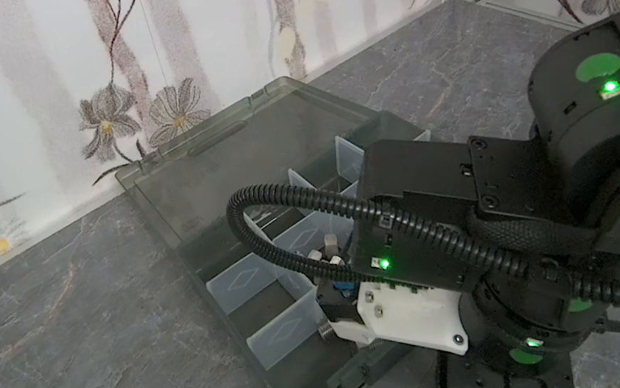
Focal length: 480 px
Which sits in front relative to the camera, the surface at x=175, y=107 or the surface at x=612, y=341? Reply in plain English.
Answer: For the surface at x=175, y=107 versus the surface at x=612, y=341, closer to the camera is the surface at x=612, y=341.
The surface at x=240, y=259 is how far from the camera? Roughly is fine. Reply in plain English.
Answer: From the lens, the surface at x=240, y=259 is about 46 cm away.
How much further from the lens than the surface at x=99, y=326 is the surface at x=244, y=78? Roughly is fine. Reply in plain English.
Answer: Subtracting the depth of the surface at x=99, y=326 from that of the surface at x=244, y=78 gives 24 cm.
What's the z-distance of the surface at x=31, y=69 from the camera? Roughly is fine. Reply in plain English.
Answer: Seen from the camera, the surface at x=31, y=69 lies at a depth of 48 cm.
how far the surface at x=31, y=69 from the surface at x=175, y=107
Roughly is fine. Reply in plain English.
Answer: The distance of the surface at x=31, y=69 from the surface at x=175, y=107 is about 21 cm.
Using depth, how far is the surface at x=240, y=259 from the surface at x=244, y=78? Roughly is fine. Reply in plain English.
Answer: Going straight from the surface at x=240, y=259 to the surface at x=244, y=78 covers 32 cm.
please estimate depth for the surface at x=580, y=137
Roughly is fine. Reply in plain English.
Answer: The distance from the camera to the surface at x=580, y=137 is 20 cm.
